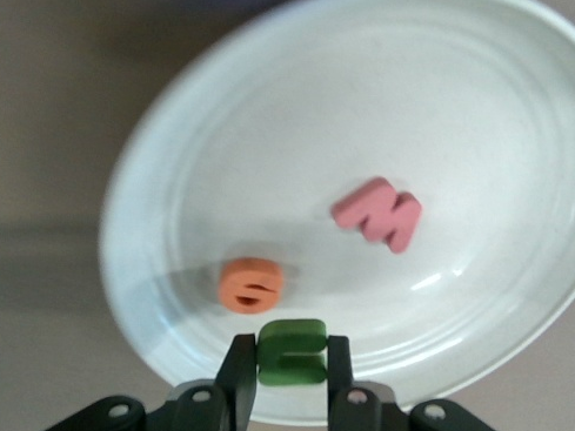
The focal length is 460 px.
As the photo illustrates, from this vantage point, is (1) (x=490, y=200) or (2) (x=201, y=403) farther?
(1) (x=490, y=200)

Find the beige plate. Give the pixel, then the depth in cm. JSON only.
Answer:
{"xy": [557, 88], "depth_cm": 15.1}

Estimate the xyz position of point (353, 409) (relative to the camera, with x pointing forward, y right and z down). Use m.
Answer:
(0.114, 0.016, 0.048)

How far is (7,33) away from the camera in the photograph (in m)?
0.137

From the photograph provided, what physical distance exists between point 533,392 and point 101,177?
0.283 m

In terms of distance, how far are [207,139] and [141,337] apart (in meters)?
0.079

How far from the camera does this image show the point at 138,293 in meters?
0.169

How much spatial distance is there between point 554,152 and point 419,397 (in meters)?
0.134

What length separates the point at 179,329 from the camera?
0.188 m

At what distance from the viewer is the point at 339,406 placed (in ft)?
0.379

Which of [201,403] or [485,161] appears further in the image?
[485,161]

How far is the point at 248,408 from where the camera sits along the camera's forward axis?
15.2cm

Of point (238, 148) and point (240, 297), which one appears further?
point (240, 297)

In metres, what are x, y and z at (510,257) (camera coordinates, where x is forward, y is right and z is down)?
(0.202, 0.102, 0.020)

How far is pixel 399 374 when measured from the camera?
8.89 inches

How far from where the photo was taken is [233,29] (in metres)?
0.143

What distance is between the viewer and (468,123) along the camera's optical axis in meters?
0.166

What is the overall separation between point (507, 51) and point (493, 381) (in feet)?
0.679
